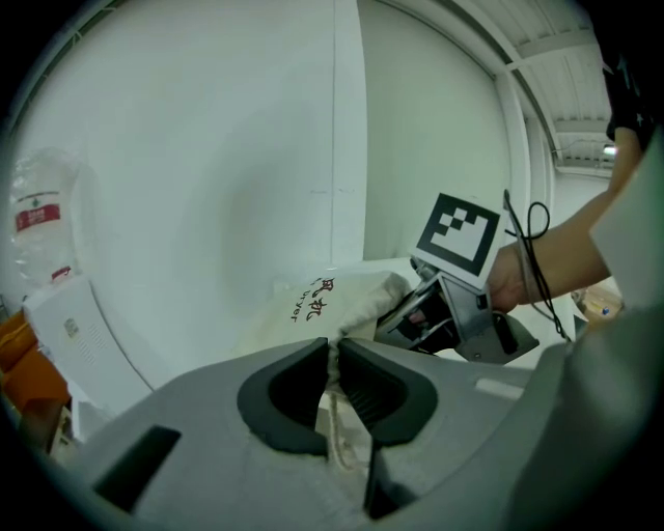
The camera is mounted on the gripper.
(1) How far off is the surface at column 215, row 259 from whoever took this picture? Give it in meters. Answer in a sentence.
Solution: Seen from the camera, the surface at column 215, row 259 lies at a depth of 0.341 meters.
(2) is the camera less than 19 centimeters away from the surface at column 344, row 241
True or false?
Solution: false
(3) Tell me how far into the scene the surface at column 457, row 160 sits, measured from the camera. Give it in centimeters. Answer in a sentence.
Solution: The surface at column 457, row 160 is at a depth of 61.9 centimeters.
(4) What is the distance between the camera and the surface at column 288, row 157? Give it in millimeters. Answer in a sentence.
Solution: From the viewpoint of this photo, the surface at column 288, row 157 is 321 millimeters away.
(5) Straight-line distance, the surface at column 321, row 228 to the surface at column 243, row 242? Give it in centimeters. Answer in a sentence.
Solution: A straight line from the surface at column 321, row 228 to the surface at column 243, row 242 would be 19.6 centimeters long.
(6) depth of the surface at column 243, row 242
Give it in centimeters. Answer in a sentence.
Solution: The distance from the camera to the surface at column 243, row 242 is 34.9 centimeters.
